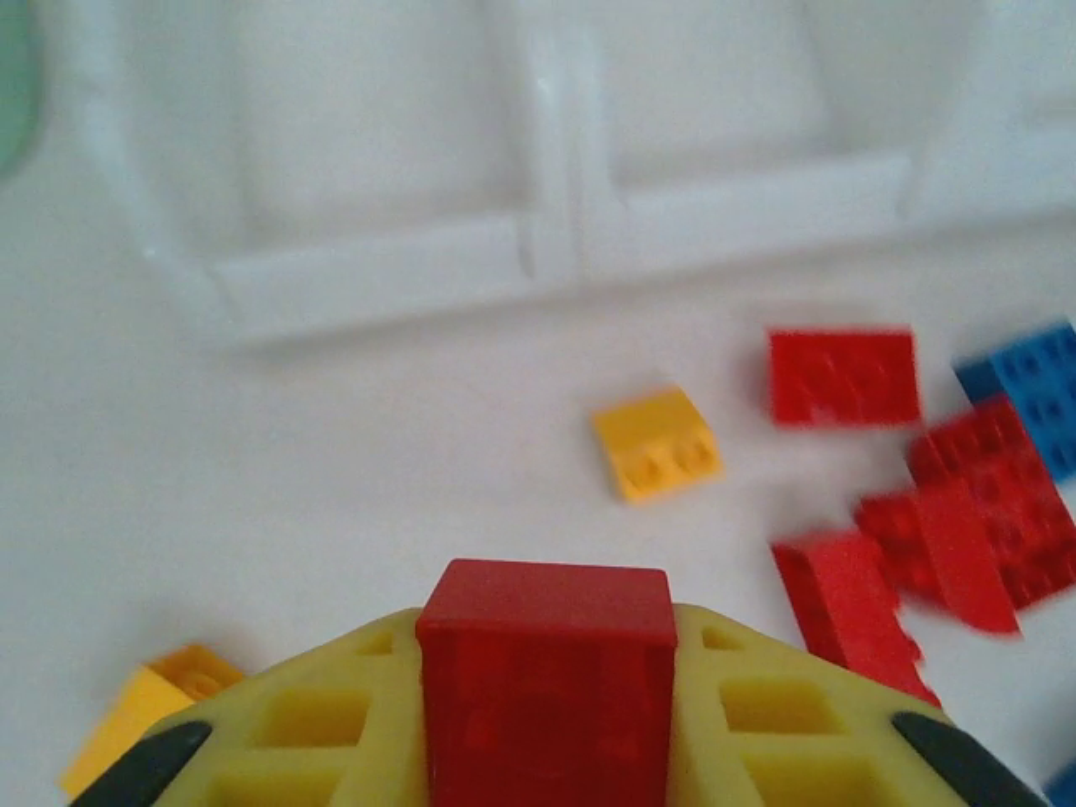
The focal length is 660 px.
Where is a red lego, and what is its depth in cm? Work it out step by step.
Pixel: (547, 659)
Edge pixels: (424, 683), (671, 683)
Span in the image = 671 - 424 = 247 px
Real span ≈ 2.7 cm
Depth = focal length · real span / span in the image = 660 · 2.7 / 247 = 7.2 cm
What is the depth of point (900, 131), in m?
0.210
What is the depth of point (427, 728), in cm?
7.1
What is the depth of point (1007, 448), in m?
0.213
